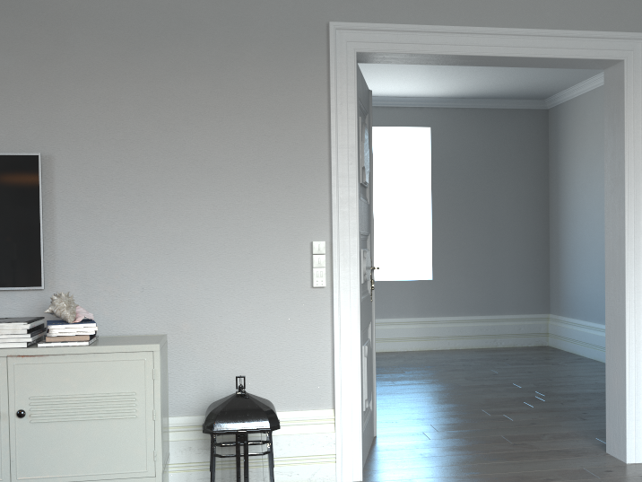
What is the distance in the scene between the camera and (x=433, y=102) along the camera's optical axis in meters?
8.64

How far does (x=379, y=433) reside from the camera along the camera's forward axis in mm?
4799

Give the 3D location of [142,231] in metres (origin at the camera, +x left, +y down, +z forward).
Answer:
(0.82, -0.04, 3.73)

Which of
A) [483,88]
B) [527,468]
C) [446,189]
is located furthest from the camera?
[446,189]

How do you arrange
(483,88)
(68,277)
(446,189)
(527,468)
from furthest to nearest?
(446,189) > (483,88) > (527,468) > (68,277)

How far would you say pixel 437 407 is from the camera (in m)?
5.50

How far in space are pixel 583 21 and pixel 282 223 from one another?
183cm

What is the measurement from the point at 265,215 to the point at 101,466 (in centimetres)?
133

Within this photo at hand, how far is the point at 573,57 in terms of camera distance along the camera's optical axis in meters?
3.96

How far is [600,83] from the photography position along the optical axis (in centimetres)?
751

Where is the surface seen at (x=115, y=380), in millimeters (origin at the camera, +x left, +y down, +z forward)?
(817, 554, 3201)

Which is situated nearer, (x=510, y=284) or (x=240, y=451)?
(x=240, y=451)

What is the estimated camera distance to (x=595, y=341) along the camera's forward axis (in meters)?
7.58

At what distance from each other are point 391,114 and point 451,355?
2.67 metres

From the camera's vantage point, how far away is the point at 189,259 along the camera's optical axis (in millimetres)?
3753

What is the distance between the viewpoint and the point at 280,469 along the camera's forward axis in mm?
3746

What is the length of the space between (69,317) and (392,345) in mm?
5634

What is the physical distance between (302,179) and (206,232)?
1.69 feet

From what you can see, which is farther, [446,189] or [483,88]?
[446,189]

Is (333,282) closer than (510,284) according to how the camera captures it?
Yes

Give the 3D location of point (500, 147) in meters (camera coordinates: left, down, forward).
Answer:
(-1.99, -1.03, 8.76)

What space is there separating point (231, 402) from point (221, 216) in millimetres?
918

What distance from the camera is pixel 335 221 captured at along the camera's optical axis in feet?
12.4
